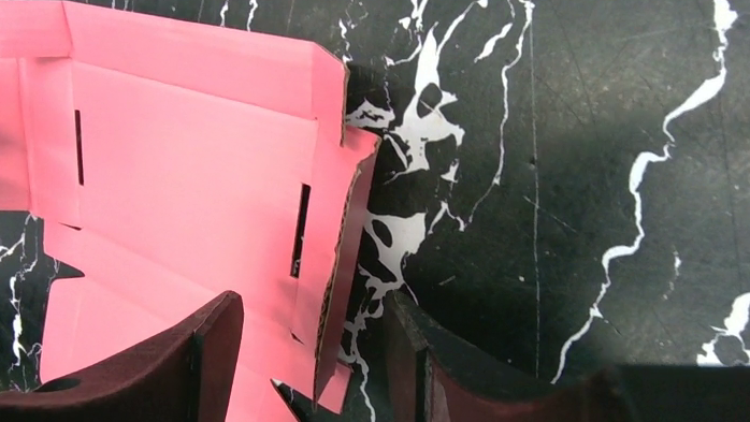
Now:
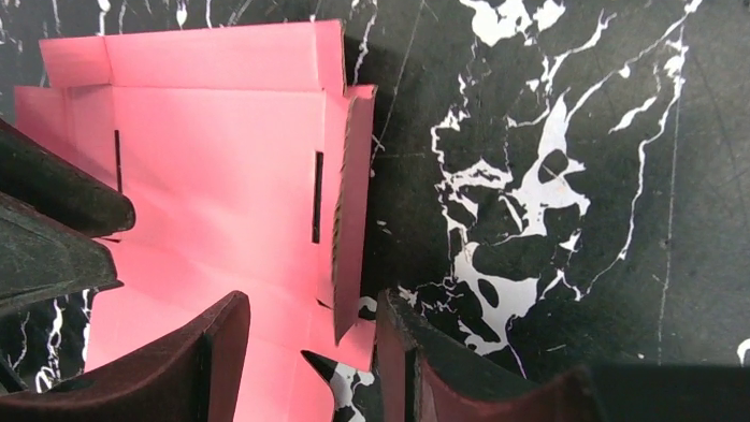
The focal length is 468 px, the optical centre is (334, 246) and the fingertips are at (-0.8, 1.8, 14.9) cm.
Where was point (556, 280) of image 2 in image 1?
[441, 213]
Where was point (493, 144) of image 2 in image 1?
[375, 84]
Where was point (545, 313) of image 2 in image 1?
[434, 246]
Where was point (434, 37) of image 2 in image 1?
out of view
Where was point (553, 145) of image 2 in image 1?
[428, 79]
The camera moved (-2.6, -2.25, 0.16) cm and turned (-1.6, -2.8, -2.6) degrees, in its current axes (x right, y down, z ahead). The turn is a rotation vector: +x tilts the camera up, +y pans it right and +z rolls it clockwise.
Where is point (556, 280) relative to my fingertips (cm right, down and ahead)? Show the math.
Same point in image 1: (441, 213)
Lens distortion: small
With the camera's turn undone = (441, 213) rotated by (1.6, 2.8, 2.6) degrees = (467, 205)
Shift in x = 467 − 556 = -89 px
Pixels from centre = 467 − 334 = 133 px
Depth = (focal length × move right − pixels from centre × move ahead) / shift = (468 × (-2.6) − 133 × 0.16) / (-89) = (-1216.8 − 21.28) / (-89) = -1238.08 / (-89) = 13.9 cm
Right of the camera = (x − centre x) × depth / focal length = (556 − 334) × 13.9 / 468 = 6.6 cm
Down from the camera = (y − centre y) × depth / focal length = (280 − 246) × 13.9 / 468 = 1.0 cm
Offset = (right, down, depth) − fingertips = (6.6, 1.0, 13.9) − (-0.8, 1.8, 14.9) = (7.4, -0.8, -1.0) cm
Is that point where the fingertips would close? no
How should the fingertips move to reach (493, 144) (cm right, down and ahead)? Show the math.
Same point in image 1: (375, 84)
Lens distortion: small
With the camera's turn undone = (375, 84) rotated by (1.6, 2.8, 2.6) degrees = (406, 71)
Shift in x = 406 − 493 = -87 px
Pixels from centre = 406 − 334 = 72 px
Depth = (focal length × move right − pixels from centre × move ahead) / shift = (468 × (-2.6) − 72 × 0.16) / (-87) = (-1216.8 − 11.52) / (-87) = -1228.32 / (-87) = 14.1 cm
Right of the camera = (x − centre x) × depth / focal length = (493 − 334) × 14.1 / 468 = 4.8 cm
Down from the camera = (y − centre y) × depth / focal length = (144 − 246) × 14.1 / 468 = -3.1 cm
Offset = (right, down, depth) − fingertips = (4.8, -3.1, 14.1) − (-0.8, 1.8, 14.9) = (5.6, -4.9, -0.8) cm
Is that point where the fingertips would close? no
